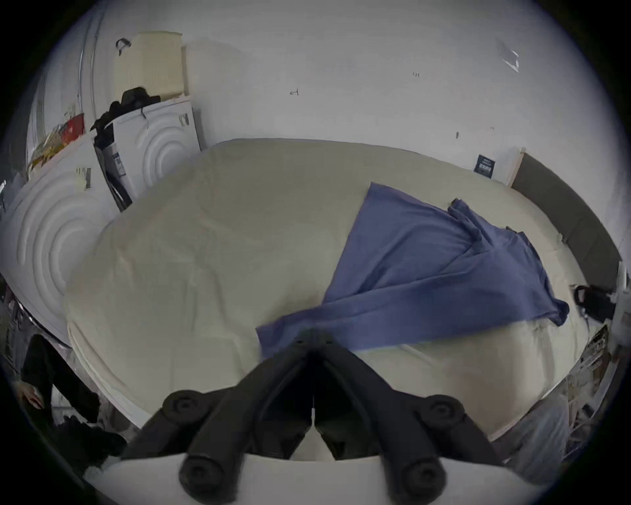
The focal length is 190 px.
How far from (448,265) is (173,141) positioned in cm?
117.9

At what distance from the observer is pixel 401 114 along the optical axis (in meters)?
0.77

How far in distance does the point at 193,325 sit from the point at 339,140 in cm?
107.6

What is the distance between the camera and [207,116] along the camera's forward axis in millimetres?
835

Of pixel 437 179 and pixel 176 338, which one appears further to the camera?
pixel 437 179

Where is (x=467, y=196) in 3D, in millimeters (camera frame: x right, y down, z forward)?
(532, -201, 492)

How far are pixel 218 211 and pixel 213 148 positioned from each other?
673mm

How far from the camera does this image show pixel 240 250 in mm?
283

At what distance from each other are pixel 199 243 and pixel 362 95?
102.9 cm

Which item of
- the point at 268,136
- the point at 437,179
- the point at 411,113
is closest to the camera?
the point at 437,179

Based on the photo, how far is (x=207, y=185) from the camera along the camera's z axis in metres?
0.45

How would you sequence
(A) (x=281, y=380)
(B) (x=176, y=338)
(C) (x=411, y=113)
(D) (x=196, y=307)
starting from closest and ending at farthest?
1. (A) (x=281, y=380)
2. (B) (x=176, y=338)
3. (D) (x=196, y=307)
4. (C) (x=411, y=113)

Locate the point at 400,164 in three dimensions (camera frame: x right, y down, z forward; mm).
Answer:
(329, -346, 630)

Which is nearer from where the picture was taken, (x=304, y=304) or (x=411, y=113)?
(x=304, y=304)

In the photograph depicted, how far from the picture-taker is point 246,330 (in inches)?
7.80

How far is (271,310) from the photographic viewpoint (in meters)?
0.22

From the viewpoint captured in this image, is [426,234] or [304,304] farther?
[426,234]

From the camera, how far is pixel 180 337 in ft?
0.59

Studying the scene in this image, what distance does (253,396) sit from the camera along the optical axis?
50 mm

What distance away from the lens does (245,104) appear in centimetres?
79.8

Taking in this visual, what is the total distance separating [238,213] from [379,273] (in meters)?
0.29

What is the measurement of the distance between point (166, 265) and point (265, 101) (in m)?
1.02

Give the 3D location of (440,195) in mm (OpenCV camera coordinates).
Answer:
(372, -171, 458)
